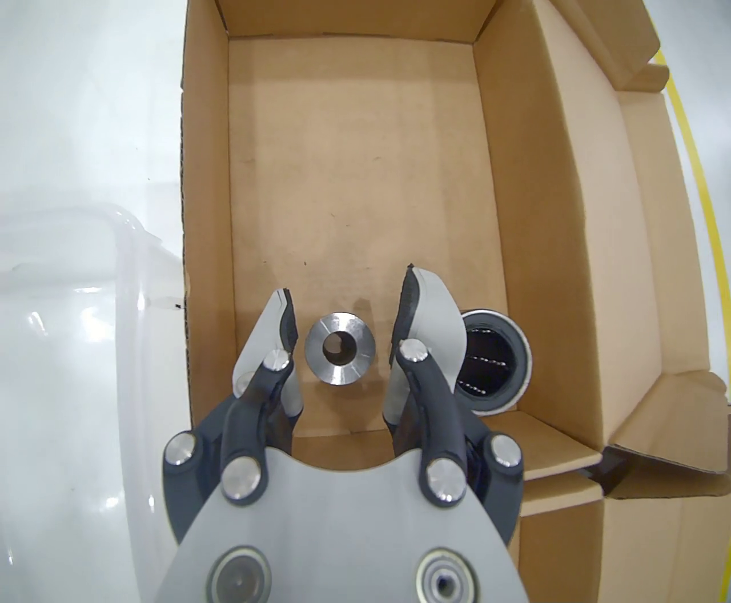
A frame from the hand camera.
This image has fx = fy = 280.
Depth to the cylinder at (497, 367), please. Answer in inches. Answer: 5.5
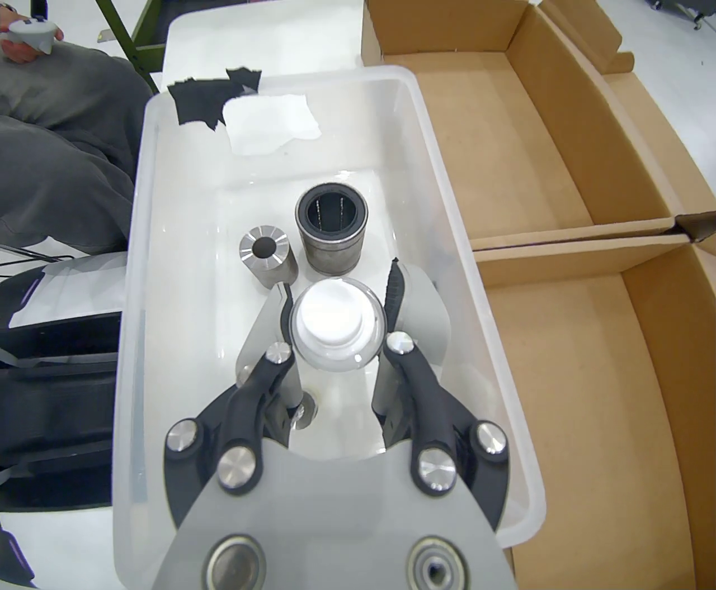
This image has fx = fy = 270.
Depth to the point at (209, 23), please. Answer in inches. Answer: 14.4
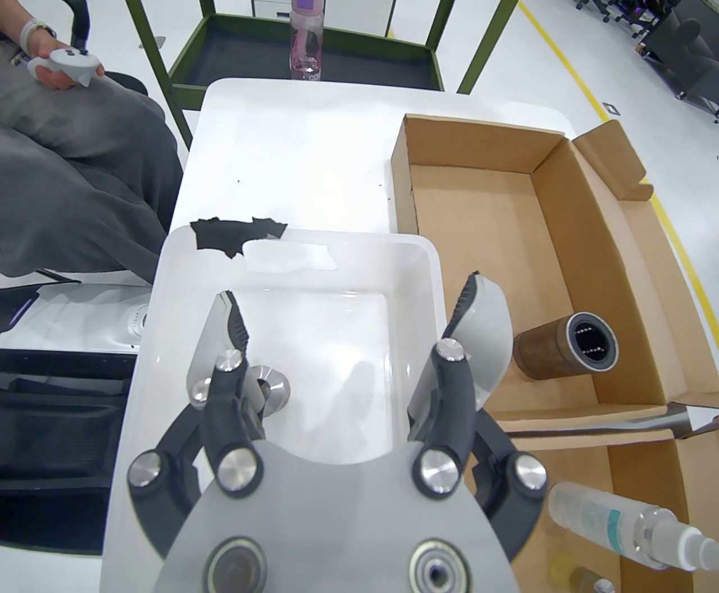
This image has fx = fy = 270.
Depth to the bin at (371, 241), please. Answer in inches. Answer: 8.0
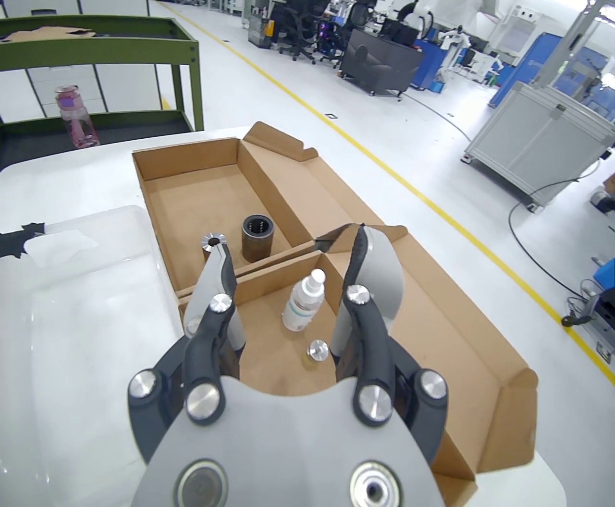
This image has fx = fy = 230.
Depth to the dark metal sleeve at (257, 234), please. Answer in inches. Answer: 13.9
